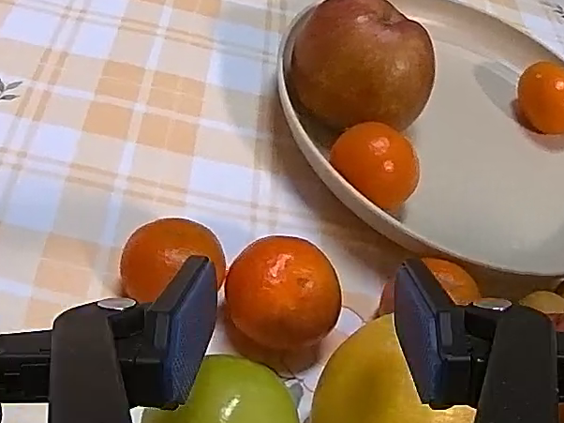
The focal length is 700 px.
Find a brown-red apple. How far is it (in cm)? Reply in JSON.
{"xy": [363, 60], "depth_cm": 29.3}
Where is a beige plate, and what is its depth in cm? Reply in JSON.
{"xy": [541, 215], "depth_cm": 32.5}
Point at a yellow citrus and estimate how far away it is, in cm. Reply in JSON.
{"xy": [382, 402], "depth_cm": 17.8}
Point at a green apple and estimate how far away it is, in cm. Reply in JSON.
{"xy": [223, 421], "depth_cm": 17.0}
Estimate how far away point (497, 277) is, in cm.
26.5
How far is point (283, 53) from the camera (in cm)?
32.2
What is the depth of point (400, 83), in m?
0.30
